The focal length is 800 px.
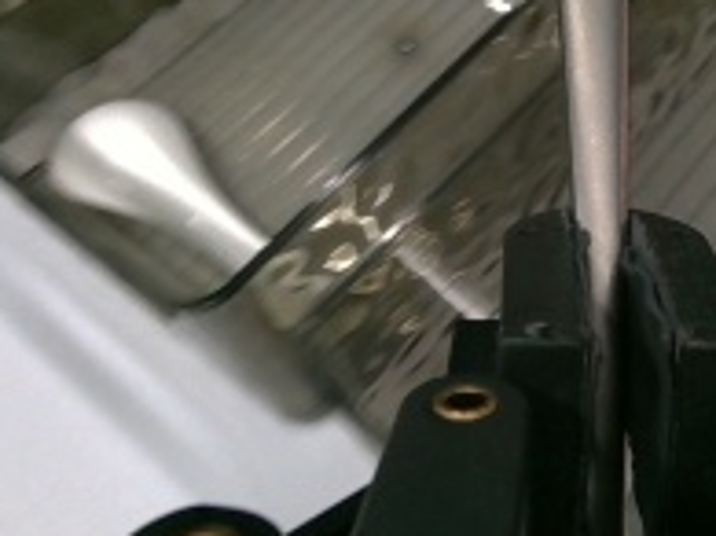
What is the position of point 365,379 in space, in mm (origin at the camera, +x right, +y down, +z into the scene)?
(3, 31, 233)

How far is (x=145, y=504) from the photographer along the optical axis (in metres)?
0.236

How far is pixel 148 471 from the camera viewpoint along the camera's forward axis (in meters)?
0.240

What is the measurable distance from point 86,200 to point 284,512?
0.123 m

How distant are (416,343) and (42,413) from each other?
11.2cm

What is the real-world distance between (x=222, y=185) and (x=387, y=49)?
7.9 centimetres

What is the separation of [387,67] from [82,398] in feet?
0.488

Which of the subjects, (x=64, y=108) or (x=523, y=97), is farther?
(x=64, y=108)

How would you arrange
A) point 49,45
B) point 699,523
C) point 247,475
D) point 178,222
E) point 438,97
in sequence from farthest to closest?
1. point 49,45
2. point 178,222
3. point 247,475
4. point 438,97
5. point 699,523

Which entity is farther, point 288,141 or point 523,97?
point 288,141

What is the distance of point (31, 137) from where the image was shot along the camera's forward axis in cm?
31.7

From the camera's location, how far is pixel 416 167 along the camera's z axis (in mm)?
191

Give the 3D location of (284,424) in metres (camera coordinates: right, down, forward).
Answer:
(-0.019, 0.043, 0.235)

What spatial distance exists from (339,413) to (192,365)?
49 mm

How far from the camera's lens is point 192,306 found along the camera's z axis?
170 millimetres

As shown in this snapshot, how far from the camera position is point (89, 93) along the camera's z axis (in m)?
0.322

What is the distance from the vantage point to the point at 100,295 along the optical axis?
0.275m

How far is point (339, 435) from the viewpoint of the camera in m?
0.230

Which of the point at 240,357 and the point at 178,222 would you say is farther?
the point at 178,222

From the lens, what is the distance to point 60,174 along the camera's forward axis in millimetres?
284

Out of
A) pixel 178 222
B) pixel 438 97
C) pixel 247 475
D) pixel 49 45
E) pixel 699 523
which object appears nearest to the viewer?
pixel 699 523

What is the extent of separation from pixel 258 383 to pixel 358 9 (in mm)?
164

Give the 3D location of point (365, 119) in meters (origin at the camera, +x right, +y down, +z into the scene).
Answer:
(0.004, -0.053, 0.285)
